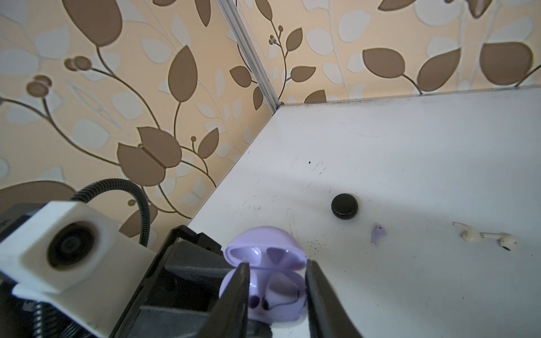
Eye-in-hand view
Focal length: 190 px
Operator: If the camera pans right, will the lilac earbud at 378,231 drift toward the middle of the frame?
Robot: Yes.
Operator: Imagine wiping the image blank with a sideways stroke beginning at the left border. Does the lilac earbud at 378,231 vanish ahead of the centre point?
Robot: No.
